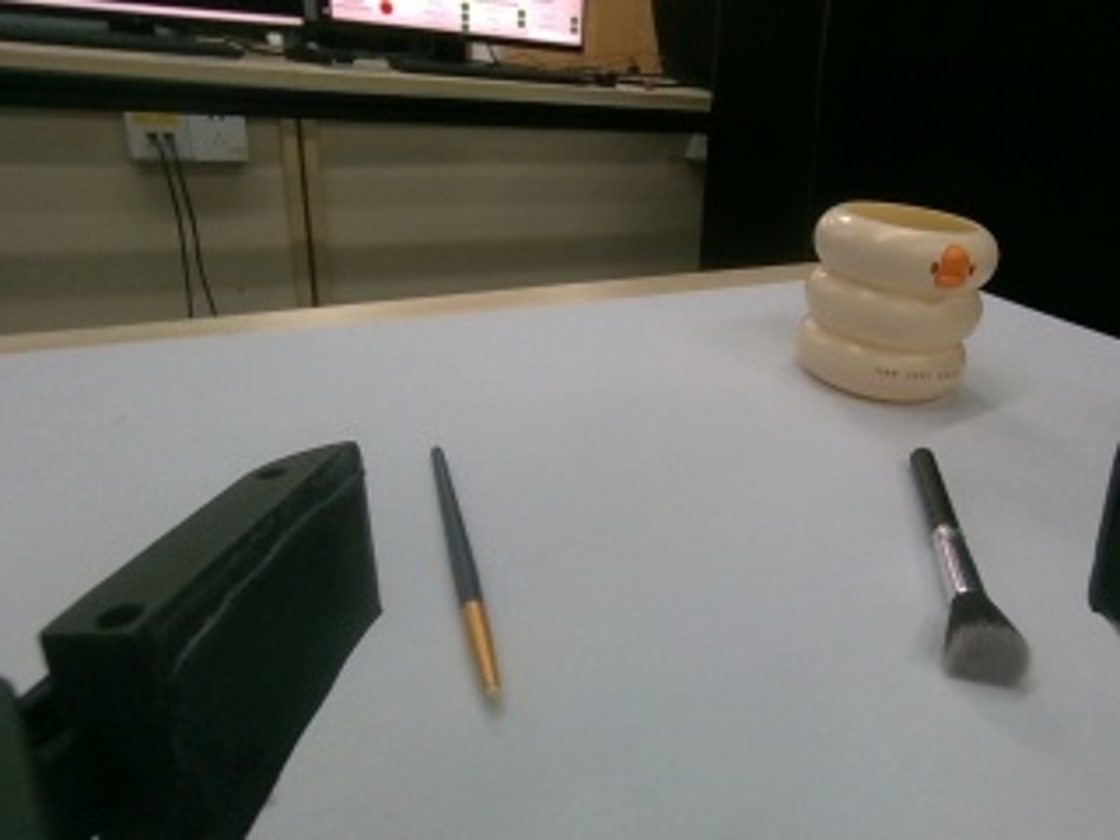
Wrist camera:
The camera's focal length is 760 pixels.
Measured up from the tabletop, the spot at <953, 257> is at 0.088 m.
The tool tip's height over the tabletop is 0.111 m.
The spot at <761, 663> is 0.000 m above the tabletop.
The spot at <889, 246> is 0.089 m above the tabletop.
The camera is 0.164 m above the tabletop.
